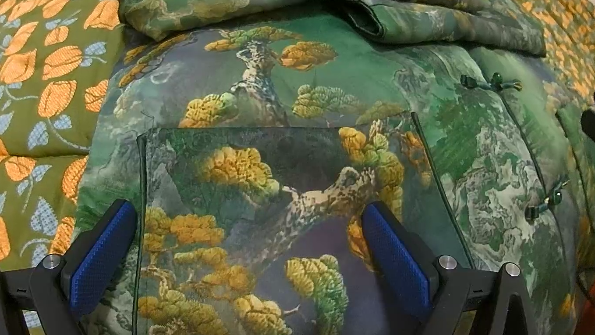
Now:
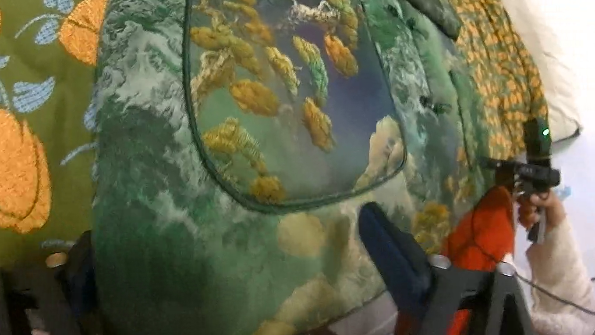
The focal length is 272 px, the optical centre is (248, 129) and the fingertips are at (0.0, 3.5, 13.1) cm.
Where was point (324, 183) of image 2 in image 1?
out of view
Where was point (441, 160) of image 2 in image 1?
[555, 290]
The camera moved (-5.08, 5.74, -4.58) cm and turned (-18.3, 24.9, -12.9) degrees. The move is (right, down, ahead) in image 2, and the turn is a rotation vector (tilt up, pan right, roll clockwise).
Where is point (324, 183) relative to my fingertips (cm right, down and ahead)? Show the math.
Match in image 1: out of view, so can't triangulate
Depth by eye ≈ 11.2 cm
Right of the camera ≈ 3.3 cm
Down from the camera ≈ 2.3 cm
Offset = (right, down, depth) - fingertips = (3.3, 2.3, 11.2) - (0.0, 3.5, 13.1) = (3.3, -1.2, -1.9) cm
Between the fingers? maybe
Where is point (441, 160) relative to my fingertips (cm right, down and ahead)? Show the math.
Match in image 1: (555, 290)
Lens distortion: too large to triangulate
Depth by eye ≈ 17.3 cm
Right of the camera ≈ 15.2 cm
Down from the camera ≈ 2.5 cm
Offset = (right, down, depth) - fingertips = (15.2, 2.5, 17.3) - (0.0, 3.5, 13.1) = (15.2, -1.0, 4.2) cm
Between the fingers? no
